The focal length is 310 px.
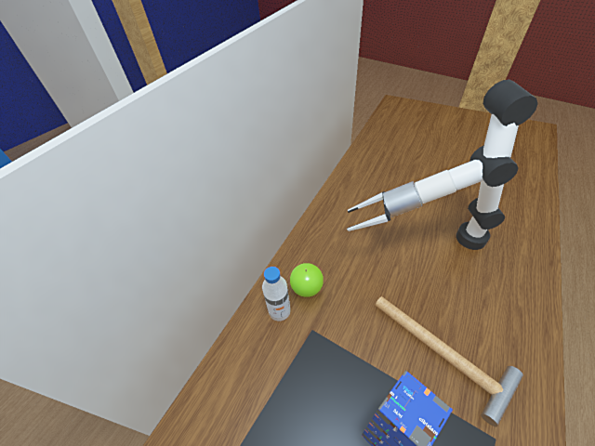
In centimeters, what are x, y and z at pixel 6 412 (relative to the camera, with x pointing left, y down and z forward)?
(121.0, 78.8, 129.0)

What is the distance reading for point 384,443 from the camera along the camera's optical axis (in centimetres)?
45.6

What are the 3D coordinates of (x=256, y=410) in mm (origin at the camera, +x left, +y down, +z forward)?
(76, 346, 572)

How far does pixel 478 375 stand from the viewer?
1.865 ft

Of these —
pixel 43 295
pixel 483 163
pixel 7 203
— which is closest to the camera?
pixel 7 203

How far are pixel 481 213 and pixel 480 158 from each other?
19.6 cm

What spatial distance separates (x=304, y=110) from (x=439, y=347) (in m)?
0.781

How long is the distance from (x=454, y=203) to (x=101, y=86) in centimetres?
125.9

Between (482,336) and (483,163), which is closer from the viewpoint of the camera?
(483,163)

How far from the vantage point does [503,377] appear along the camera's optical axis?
568 mm

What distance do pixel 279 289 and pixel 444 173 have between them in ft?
1.269

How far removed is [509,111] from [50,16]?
132.0 cm

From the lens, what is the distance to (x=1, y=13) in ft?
3.617

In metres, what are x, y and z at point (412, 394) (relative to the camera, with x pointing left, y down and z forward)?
(-0.145, 0.216, 0.390)

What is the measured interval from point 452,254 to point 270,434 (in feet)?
1.891

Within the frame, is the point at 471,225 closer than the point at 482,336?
No

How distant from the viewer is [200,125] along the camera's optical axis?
2.034ft

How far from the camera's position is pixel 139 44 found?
5.352 feet

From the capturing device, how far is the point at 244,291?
1.043m

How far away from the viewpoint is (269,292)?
602 mm

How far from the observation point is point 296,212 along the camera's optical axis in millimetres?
1240

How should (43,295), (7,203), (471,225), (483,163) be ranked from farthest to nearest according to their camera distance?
(471,225)
(483,163)
(43,295)
(7,203)
